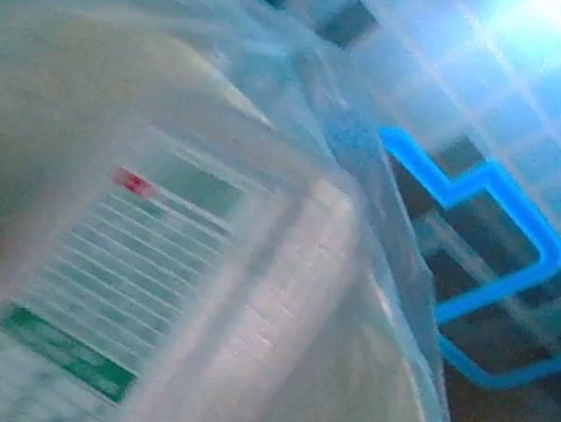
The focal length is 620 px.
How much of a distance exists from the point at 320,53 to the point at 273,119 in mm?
27

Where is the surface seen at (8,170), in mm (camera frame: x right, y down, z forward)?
(-90, -13, 219)

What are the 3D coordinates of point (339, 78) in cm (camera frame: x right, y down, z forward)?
(2.1, -4.5, 21.8)

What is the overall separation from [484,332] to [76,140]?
398mm

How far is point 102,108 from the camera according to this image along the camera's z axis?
0.207 metres

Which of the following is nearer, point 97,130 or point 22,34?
point 22,34

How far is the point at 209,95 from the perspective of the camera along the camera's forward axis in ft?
0.683

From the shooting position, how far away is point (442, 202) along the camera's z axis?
42.0 centimetres

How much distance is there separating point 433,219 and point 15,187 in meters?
0.289

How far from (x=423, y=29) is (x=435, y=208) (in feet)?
0.431

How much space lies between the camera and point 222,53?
202mm

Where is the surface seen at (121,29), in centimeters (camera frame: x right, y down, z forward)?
(-4.4, -5.1, 18.6)

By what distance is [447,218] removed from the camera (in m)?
0.428

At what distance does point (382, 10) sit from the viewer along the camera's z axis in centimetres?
33.9

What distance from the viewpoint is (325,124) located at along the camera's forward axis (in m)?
0.220

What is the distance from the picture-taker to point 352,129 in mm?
221

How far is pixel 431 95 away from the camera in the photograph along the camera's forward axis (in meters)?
0.368

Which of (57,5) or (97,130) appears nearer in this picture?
(57,5)

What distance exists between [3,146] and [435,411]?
169 millimetres

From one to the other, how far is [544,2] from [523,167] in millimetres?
108
